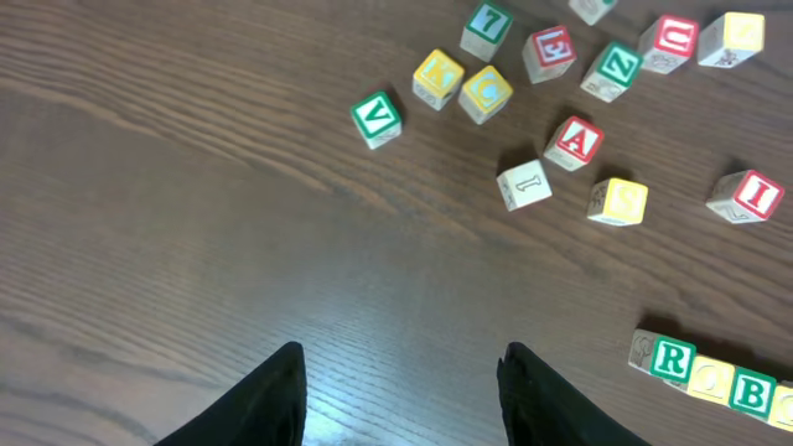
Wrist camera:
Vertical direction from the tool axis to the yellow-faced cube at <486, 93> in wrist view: up
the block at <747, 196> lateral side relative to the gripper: right
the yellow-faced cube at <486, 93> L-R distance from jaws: 7 cm right
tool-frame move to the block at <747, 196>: 27 cm right, 4 cm down, 21 cm forward
